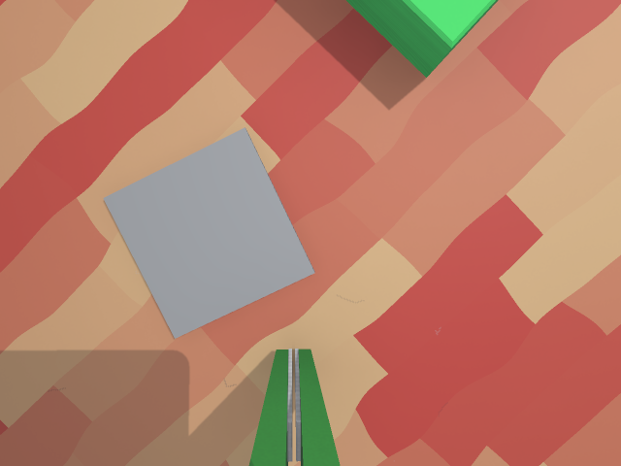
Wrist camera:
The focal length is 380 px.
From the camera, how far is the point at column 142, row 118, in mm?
131 mm
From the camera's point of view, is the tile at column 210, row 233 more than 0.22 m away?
No
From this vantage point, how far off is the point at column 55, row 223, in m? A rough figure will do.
0.13 m
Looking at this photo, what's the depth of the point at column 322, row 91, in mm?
129 mm
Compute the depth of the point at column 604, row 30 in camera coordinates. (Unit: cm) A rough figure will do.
13 cm
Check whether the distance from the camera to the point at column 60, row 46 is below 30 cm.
Yes
